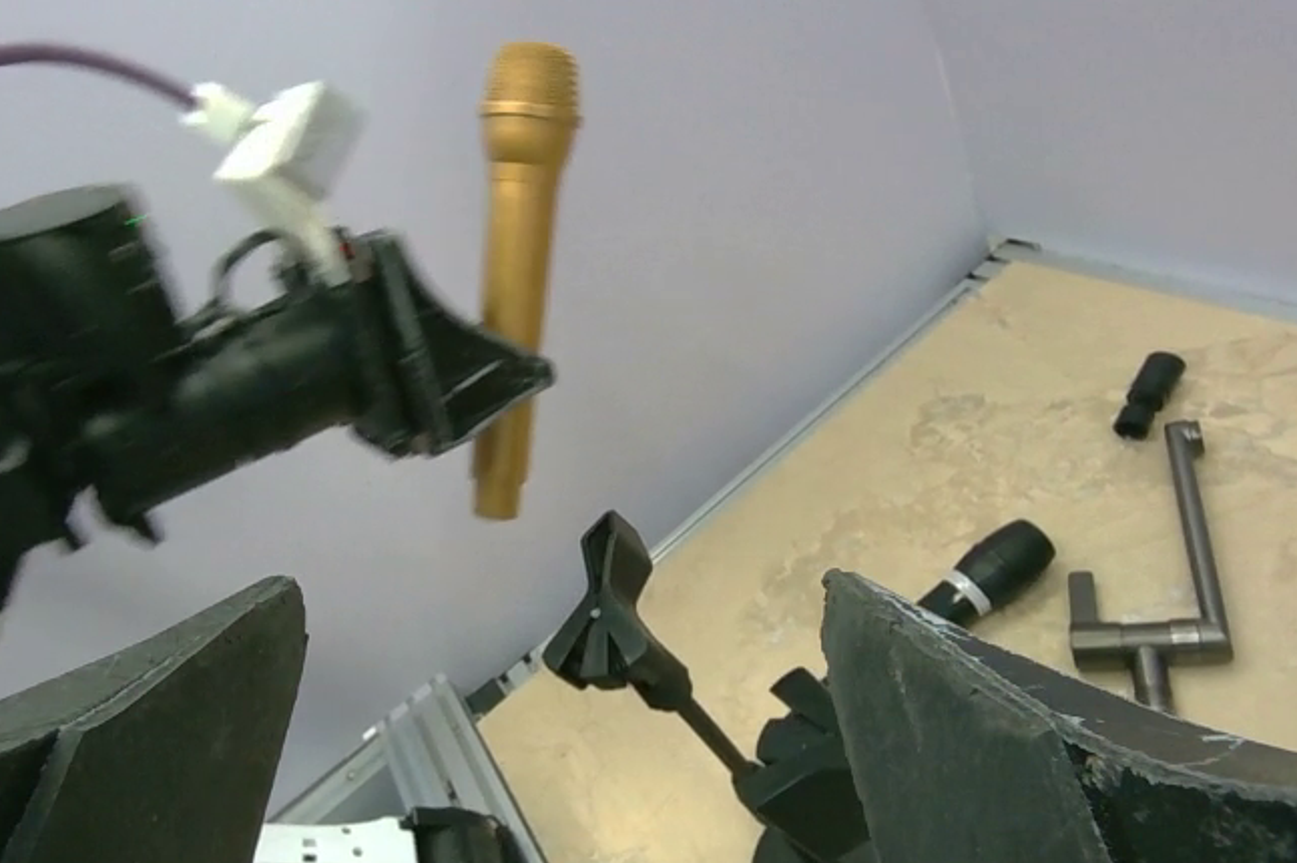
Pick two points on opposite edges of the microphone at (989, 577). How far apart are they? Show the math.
True size ≈ 4.4 cm
Edges: (965, 553), (1012, 600)
Apparent size = sqrt((1012 - 965)^2 + (600 - 553)^2) = 66 px
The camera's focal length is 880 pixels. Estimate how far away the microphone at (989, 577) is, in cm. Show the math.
Distance = focal length * true size / apparent size = 880 * 4.4 / 66 = 58.7 cm
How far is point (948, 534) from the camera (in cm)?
68.8
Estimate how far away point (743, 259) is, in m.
0.815
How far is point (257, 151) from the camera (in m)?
0.334
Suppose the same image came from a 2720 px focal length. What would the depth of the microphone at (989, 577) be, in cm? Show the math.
Distance = focal length * true size / apparent size = 2720 * 4.4 / 66 = 181.3 cm
